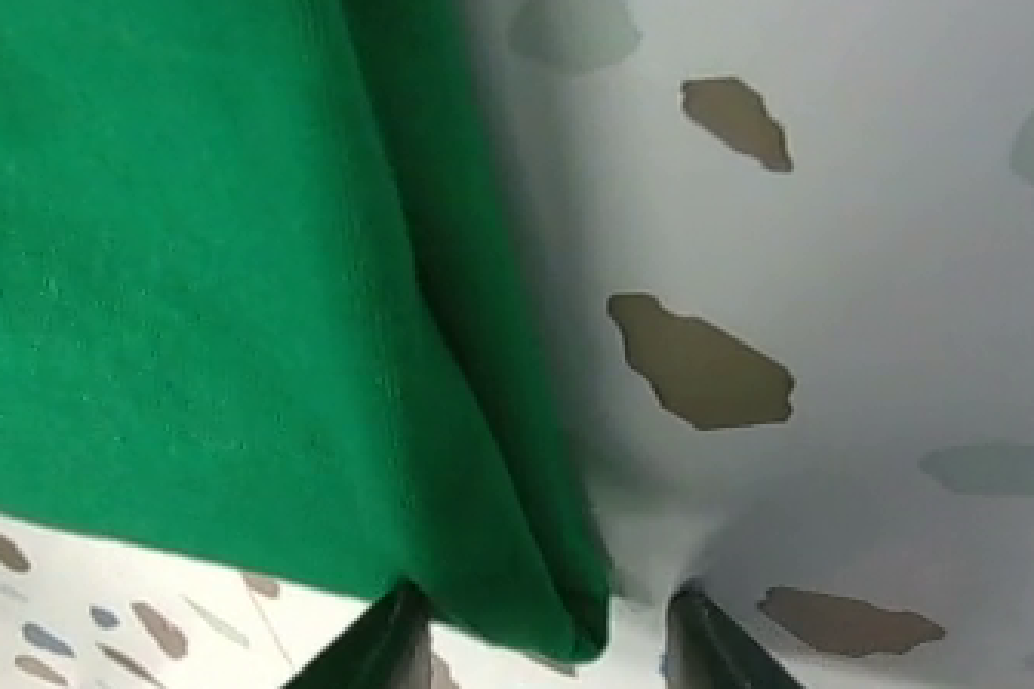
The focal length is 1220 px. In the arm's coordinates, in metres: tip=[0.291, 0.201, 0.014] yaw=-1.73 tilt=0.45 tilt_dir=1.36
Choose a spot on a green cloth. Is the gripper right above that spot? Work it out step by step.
Green cloth: at (23, 158)
Spot straight below the gripper: (545, 613)
Gap right in the image ≈ -0.053 m
Gap up in the image ≈ 0.055 m
Image right, in the arm's axes = (cos(yaw), sin(yaw)) = (cos(-1.73), sin(-1.73)) = (-0.159, -0.987)
Image up, in the arm's axes = (-sin(yaw), cos(yaw)) = (0.987, -0.159)
Move = gap right × image right + gap up × image up = -0.053 × (-0.159, -0.987) + 0.055 × (0.987, -0.159) = (0.063, 0.044) m
Target = tip + move = (0.291, 0.201) + (0.063, 0.044) = (0.354, 0.245) m
Length of the move = √(0.063² + 0.044²) = 0.077 m
Lined up (within 0.02 m)? 0.077 ≥ 0.02, so no
